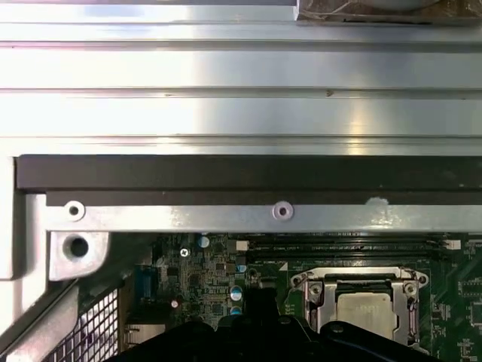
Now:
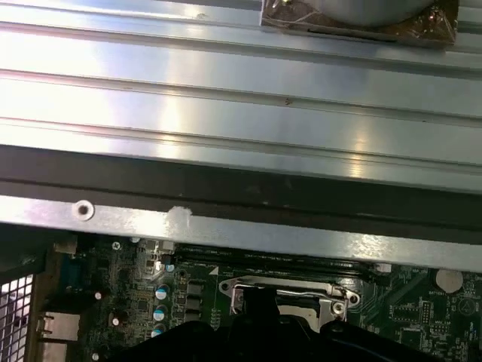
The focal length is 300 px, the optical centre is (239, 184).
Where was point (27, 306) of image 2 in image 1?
[115, 321]
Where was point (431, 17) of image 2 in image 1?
out of view
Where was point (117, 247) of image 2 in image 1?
[185, 254]
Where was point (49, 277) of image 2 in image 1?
[128, 291]
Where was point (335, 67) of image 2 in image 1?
[374, 54]
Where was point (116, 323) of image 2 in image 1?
hidden
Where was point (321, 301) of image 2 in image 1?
[393, 284]
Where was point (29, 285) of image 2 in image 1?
[115, 300]
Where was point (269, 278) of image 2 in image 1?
[339, 268]
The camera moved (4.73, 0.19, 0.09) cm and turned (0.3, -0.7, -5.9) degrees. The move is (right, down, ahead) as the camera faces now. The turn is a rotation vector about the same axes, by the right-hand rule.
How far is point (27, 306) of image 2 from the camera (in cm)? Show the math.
Match in image 1: (115, 321)
Lens distortion: small
With the camera's turn undone = (115, 321) rotated by (-0.3, 0.7, 5.9) degrees = (106, 309)
Shift in x = 106 - 27 = 79 px
Pixels from centre = 106 - 239 = -133 px
Depth = (focal length * move right - pixels from centre * move ahead) / shift = (300 * 4.73 - (-133) * 0.09) / 79 = (1419 - (-11.97)) / 79 = 1430.97 / 79 = 18.1 cm
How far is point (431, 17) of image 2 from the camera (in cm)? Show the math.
Match in image 1: out of view, so can't triangulate
Depth ~ 24.2 cm
